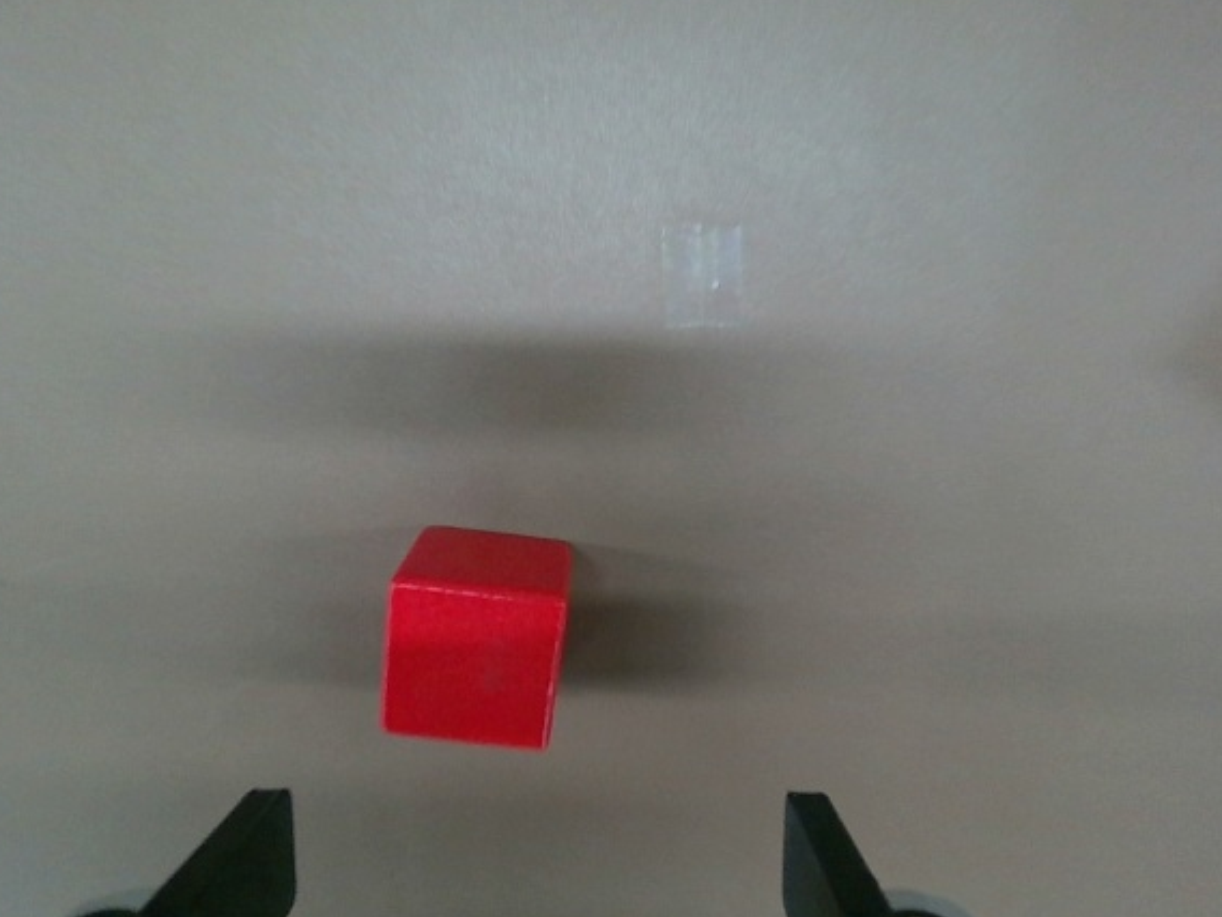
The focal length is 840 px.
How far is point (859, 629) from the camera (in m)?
0.285
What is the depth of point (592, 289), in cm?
25.5
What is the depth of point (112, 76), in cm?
23.8
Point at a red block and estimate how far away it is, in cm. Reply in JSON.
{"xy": [480, 599], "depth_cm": 23.1}
